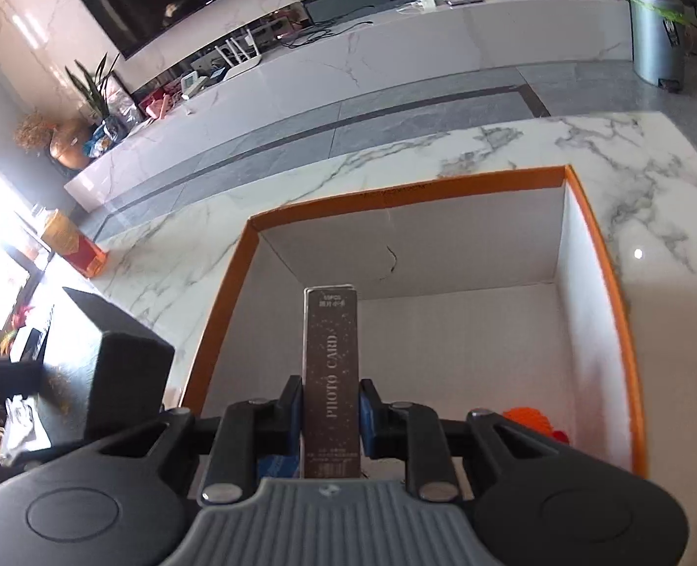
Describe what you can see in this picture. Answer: Your gripper is holding a slim dark box upright over an open white box with orange edges, on a marble-patterned surface in a room with a long white ledge behind.
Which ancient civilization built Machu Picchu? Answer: The Inca
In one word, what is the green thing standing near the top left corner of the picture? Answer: Plant
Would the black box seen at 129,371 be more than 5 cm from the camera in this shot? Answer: Yes
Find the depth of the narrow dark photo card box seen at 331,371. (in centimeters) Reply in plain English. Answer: Approximately 12.1 cm.
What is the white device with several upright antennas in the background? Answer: It looks like a Wi-Fi router.
